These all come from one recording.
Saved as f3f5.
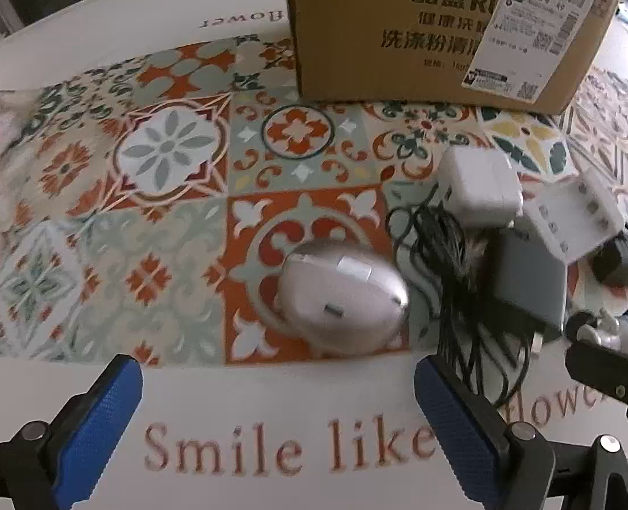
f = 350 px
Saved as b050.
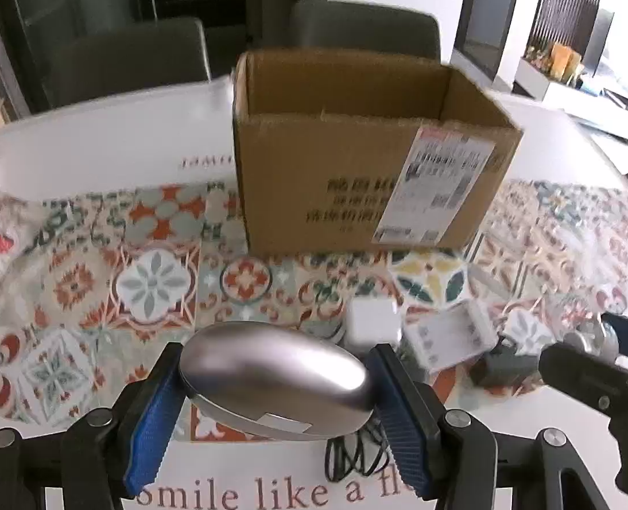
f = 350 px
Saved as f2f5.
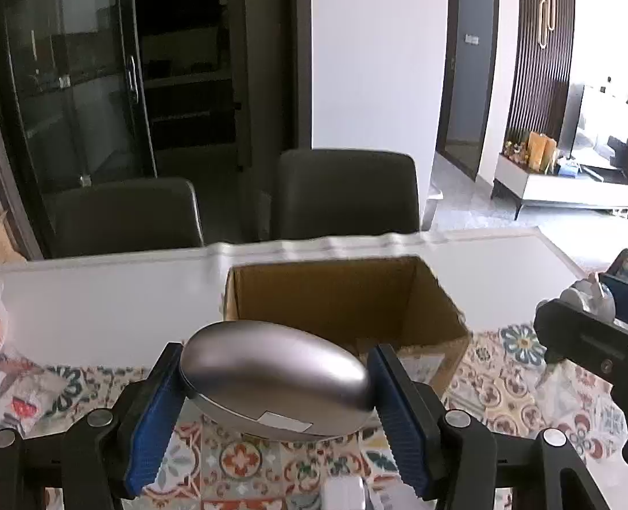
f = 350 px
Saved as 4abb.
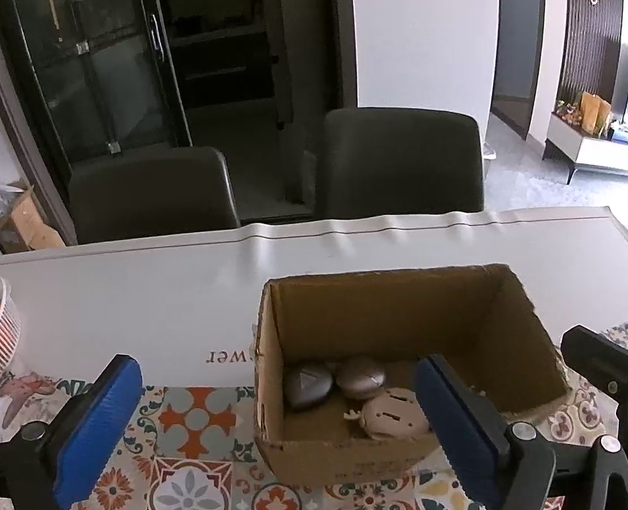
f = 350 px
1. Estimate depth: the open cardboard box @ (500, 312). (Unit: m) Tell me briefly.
Somewhere near 0.318m.
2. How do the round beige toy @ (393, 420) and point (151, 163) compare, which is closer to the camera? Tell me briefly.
The round beige toy @ (393, 420) is the nearer one.
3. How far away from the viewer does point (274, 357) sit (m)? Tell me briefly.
Approximately 0.308m.
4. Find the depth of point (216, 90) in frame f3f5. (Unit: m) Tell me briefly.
About 0.252m from the camera.
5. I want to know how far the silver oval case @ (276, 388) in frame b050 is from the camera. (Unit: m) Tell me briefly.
The depth is 0.091m.
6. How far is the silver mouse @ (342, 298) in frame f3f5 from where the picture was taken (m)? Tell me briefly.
About 0.151m.
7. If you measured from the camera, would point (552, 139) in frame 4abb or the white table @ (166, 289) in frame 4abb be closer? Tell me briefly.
The nearer one is the white table @ (166, 289) in frame 4abb.
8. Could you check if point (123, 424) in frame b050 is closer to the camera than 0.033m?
No
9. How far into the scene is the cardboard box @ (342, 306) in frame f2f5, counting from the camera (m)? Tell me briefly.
About 0.453m from the camera.
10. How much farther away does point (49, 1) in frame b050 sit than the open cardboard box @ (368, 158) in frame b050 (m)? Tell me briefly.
I'd say 0.659m.
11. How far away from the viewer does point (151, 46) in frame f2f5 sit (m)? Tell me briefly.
Around 2.553m.
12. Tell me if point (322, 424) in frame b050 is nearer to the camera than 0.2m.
Yes
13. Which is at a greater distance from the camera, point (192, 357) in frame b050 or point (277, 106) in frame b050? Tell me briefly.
Point (277, 106) in frame b050.
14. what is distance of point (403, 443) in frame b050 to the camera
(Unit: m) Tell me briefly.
0.081m.
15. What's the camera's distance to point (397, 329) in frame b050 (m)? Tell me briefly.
0.276m, roughly.
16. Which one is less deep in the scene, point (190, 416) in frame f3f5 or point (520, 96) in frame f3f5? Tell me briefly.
Should be point (190, 416) in frame f3f5.
